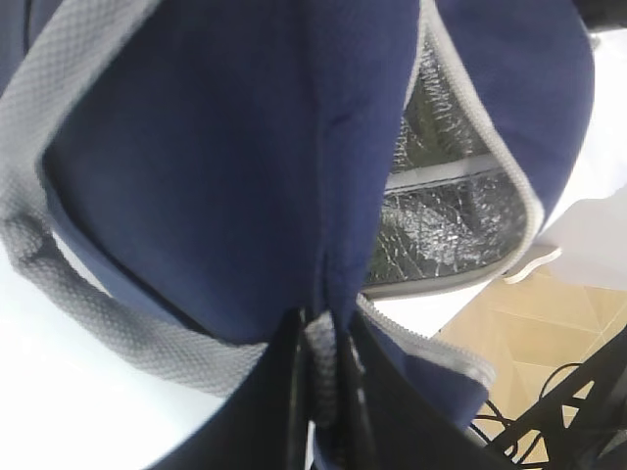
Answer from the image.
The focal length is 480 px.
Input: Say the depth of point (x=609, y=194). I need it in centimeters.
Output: approx. 46.7 centimeters
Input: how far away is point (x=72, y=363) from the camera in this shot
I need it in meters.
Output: approx. 0.257 meters
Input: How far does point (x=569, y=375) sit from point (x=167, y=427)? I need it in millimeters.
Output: approx. 466 millimeters
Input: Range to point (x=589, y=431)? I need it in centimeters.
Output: approx. 51.2 centimeters
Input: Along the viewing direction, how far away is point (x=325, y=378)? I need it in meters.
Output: approx. 0.103 meters
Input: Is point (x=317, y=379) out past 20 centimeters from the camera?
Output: no
